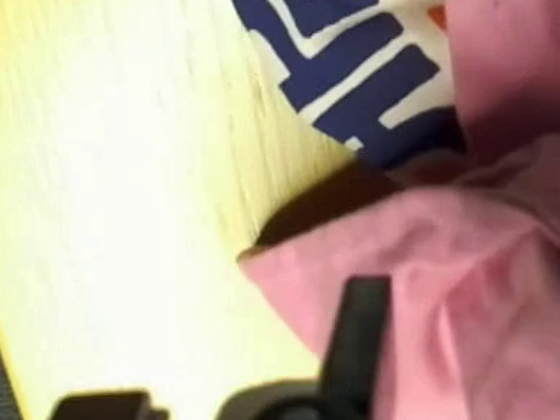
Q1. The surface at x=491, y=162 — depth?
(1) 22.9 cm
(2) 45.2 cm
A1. (1) 22.9 cm

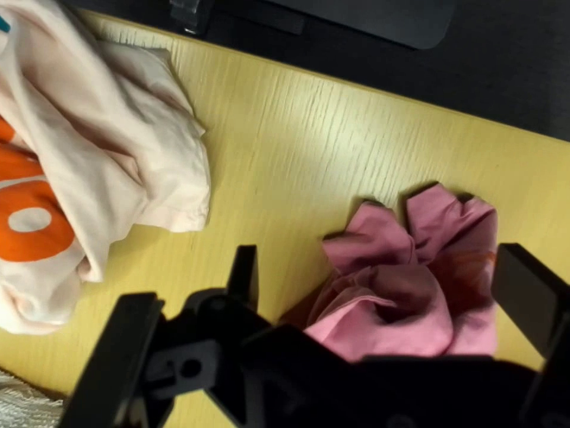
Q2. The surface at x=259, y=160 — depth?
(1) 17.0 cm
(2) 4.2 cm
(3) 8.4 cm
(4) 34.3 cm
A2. (4) 34.3 cm

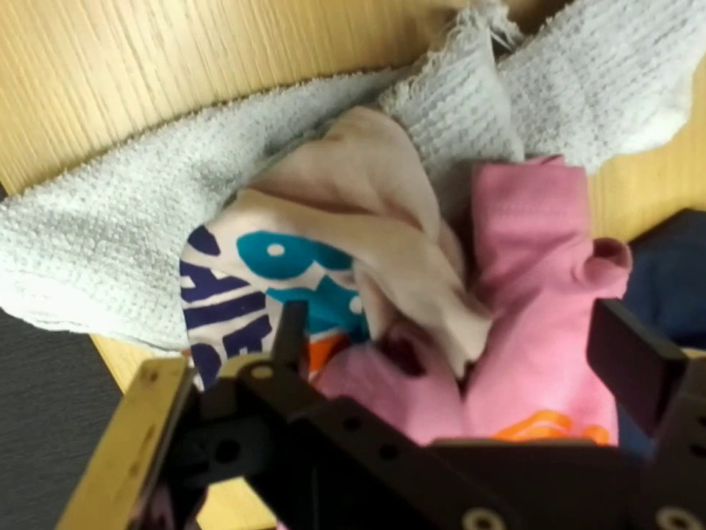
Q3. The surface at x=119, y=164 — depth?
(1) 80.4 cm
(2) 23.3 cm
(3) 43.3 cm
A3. (2) 23.3 cm

